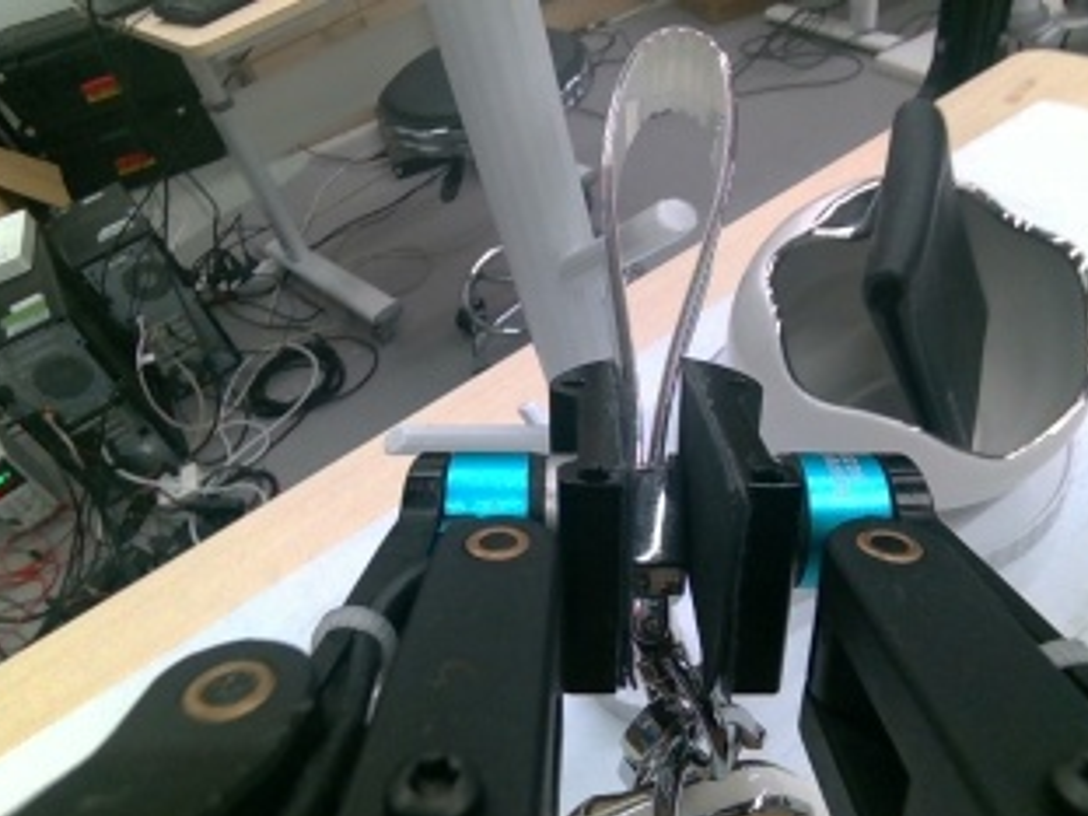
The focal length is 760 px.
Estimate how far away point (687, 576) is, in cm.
9.9
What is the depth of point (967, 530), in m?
0.298
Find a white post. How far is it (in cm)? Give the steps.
Pixel: (516, 194)
Opposite edges: (486, 191), (577, 163)
Apparent size = sqrt((577 - 486)**2 + (191 - 163)**2) = 95 px
Real size ~ 1.9 cm
Distance from the camera = focal length * real size / apparent size = 760 * 1.9 / 95 = 15.2 cm
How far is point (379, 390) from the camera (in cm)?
145.0
